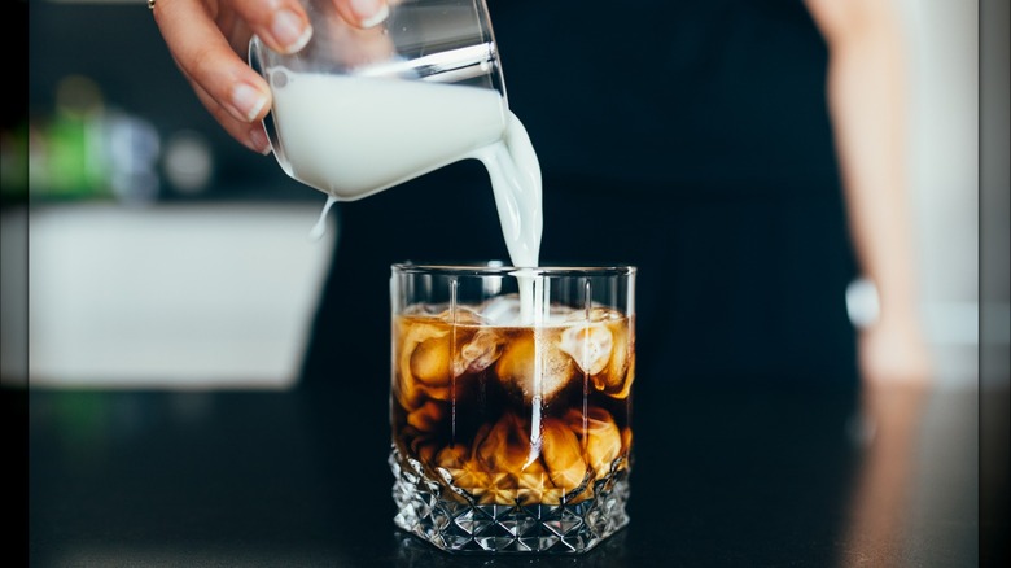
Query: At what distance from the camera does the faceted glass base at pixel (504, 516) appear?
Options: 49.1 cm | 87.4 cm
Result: 49.1 cm
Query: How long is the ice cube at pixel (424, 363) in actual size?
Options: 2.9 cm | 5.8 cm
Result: 2.9 cm
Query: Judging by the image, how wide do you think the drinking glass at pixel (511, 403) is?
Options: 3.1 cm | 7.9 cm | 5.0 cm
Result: 7.9 cm
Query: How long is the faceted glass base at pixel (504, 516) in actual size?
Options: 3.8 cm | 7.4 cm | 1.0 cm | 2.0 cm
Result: 7.4 cm
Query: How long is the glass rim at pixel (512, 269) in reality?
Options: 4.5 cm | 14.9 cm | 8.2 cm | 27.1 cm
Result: 8.2 cm
